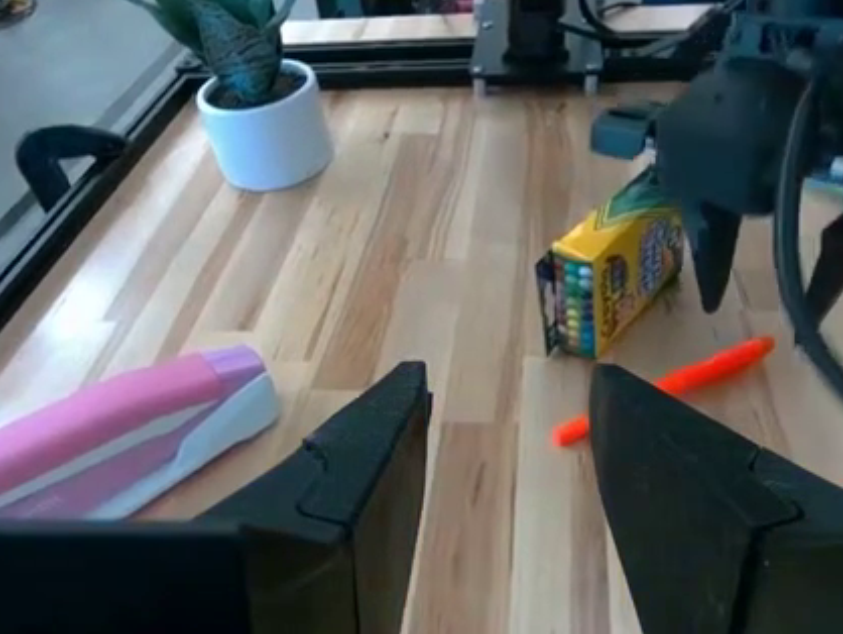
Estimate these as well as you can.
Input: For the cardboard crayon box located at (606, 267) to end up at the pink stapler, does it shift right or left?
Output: left
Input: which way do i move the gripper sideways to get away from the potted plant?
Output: right
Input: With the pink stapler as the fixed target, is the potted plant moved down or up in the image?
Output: down
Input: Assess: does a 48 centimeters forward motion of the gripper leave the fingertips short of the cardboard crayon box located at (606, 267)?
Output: no
